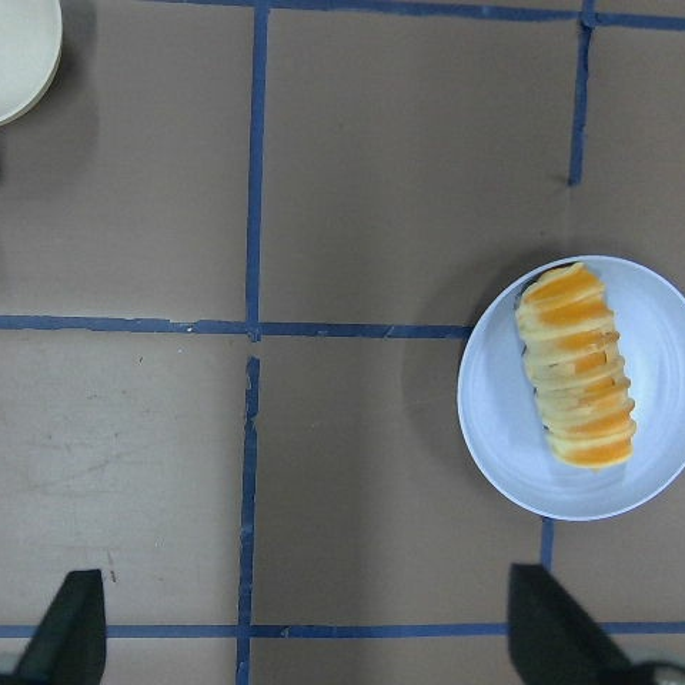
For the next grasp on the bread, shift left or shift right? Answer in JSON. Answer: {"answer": "right"}
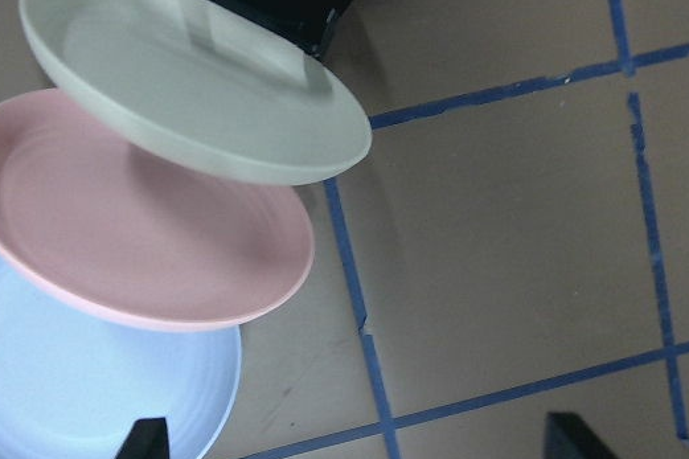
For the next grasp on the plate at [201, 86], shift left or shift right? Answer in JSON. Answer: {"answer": "left"}
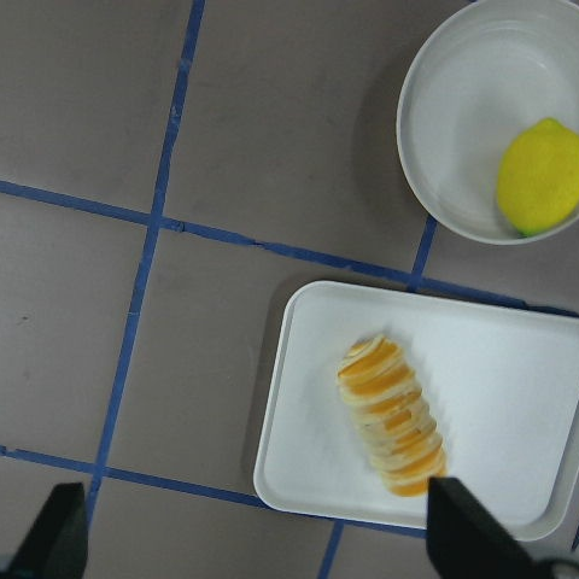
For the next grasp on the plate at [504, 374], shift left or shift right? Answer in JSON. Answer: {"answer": "right"}
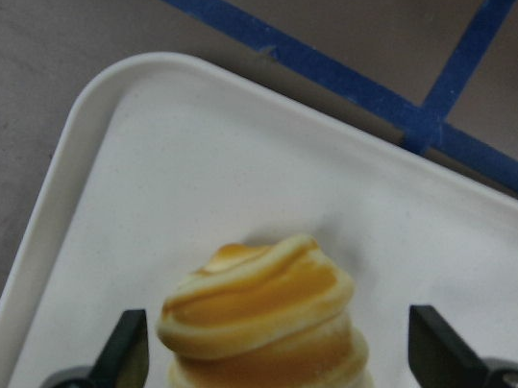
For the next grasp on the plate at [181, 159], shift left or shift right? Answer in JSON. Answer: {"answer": "left"}
